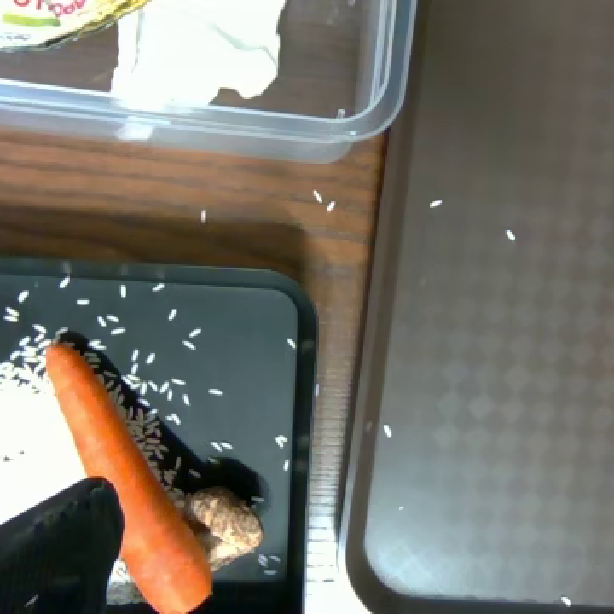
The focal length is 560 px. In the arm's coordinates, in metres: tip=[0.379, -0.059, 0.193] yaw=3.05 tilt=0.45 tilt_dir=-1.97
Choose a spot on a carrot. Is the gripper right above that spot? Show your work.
Carrot: at (162, 548)
Where the gripper would land: (327, 360)
Error right in the picture ≈ -0.074 m
Error up in the picture ≈ -0.077 m
Picture right, in the arm's axes = (cos(yaw), sin(yaw)) = (cos(3.05), sin(3.05)) = (-0.996, 0.091)
Picture up, in the arm's axes = (-sin(yaw), cos(yaw)) = (-0.091, -0.996)
Move = error right × picture right + error up × picture up = -0.074 × (-0.996, 0.091) + (-0.077) × (-0.091, -0.996) = (0.081, 0.070) m
Target = tip + move = (0.379, -0.059) + (0.081, 0.070) = (0.460, 0.011) m
Length of the move = √(0.081² + 0.070²) = 0.107 m
Lined up (within 0.02 m)? 0.107 ≥ 0.02, so no
